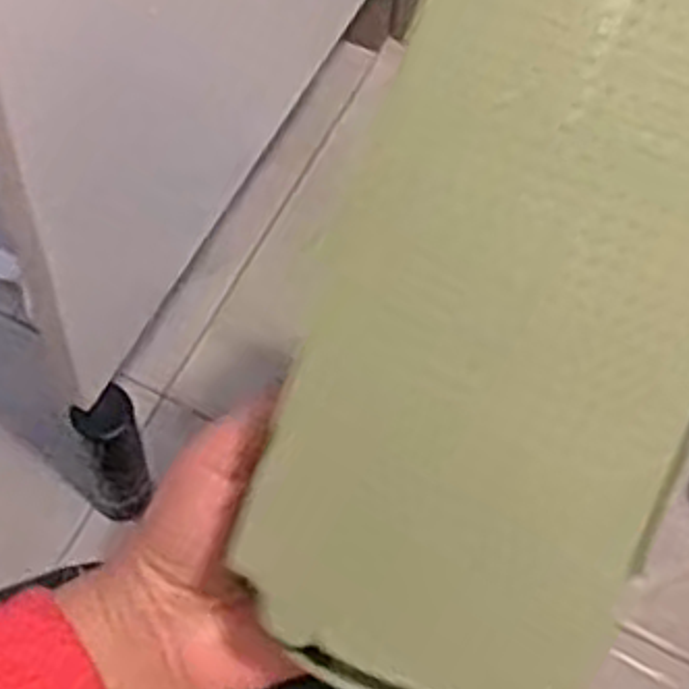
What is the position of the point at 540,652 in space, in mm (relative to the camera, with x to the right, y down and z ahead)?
(47, 76, 319)

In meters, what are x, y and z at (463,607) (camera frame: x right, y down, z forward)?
(0.029, 0.066, 0.320)

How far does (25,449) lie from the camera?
0.885 m

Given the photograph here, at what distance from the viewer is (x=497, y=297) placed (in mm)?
312

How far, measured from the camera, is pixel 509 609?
31.9 cm

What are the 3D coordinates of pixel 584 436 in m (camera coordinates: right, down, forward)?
(0.057, 0.022, 0.312)

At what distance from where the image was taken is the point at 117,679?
14.77 inches

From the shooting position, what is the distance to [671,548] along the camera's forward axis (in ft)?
2.858

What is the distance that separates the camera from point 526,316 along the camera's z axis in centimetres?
31.2

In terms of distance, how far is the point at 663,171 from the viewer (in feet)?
0.998

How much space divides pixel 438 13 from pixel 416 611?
14.7 cm

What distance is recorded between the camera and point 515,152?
12.08 inches

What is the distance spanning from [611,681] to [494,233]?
0.618 m

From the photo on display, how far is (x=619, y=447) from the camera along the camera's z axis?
0.310 metres
